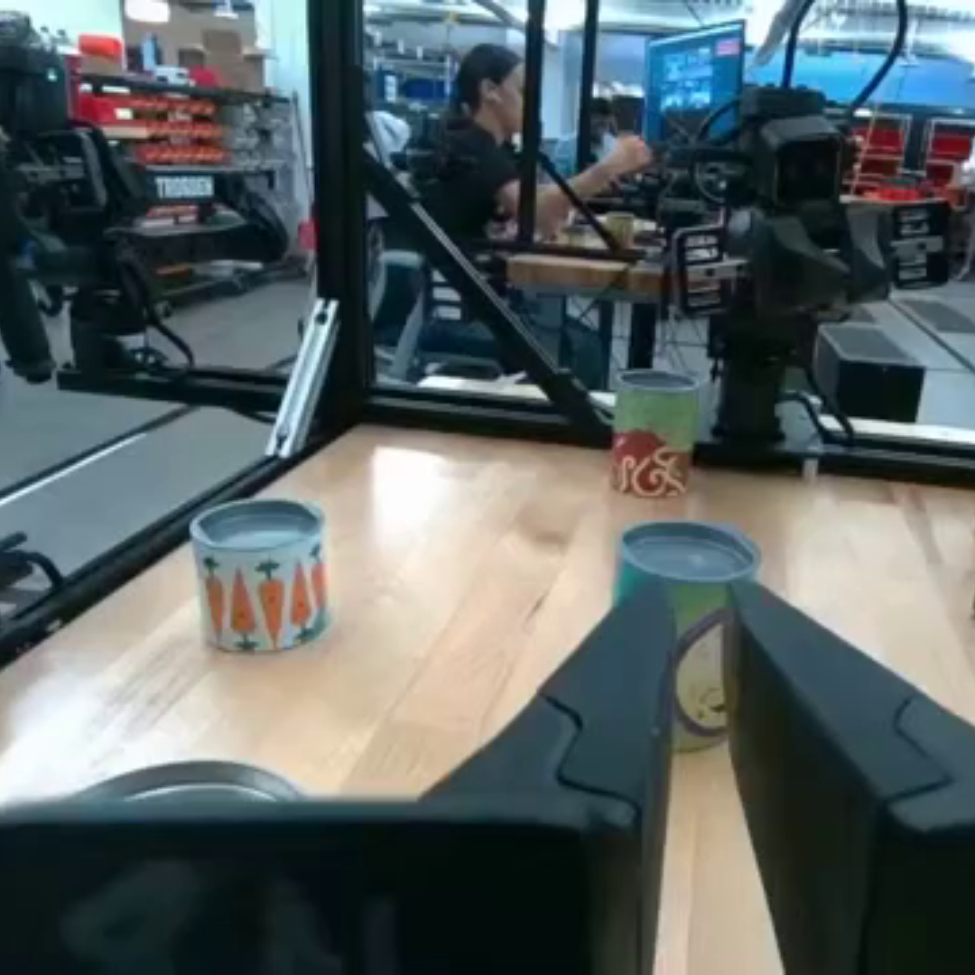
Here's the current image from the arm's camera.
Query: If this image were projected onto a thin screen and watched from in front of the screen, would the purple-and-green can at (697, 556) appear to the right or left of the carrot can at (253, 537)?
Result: right
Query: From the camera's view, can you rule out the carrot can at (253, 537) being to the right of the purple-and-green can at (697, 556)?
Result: yes
